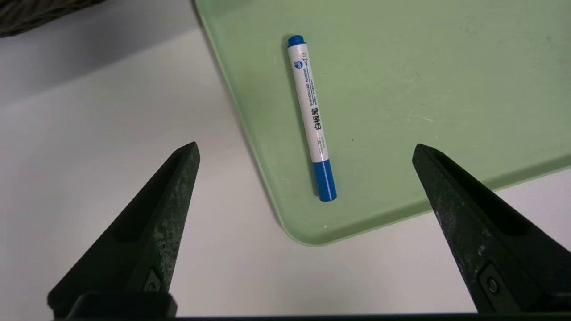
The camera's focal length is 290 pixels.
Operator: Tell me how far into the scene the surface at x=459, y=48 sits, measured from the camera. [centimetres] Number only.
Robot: 24.5
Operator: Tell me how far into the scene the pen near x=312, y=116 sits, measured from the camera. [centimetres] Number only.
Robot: 24.4
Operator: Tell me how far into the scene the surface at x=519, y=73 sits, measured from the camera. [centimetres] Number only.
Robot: 24.9
